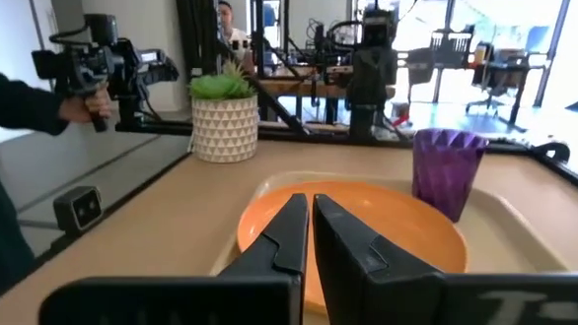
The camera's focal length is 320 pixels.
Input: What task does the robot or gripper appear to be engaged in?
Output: Apparently handling tableware on a table
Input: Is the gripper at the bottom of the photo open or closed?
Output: Closed, or very nearly so
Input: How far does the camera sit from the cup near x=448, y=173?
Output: 41.3 centimetres.
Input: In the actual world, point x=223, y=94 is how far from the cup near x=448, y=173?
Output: 42.3 centimetres.
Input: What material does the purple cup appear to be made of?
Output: Plastic
